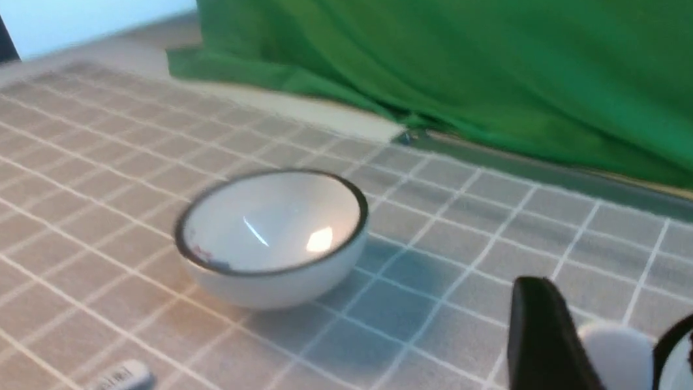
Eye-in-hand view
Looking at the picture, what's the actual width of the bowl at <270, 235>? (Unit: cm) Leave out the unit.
10
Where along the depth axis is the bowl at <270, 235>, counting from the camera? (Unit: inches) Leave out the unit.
15
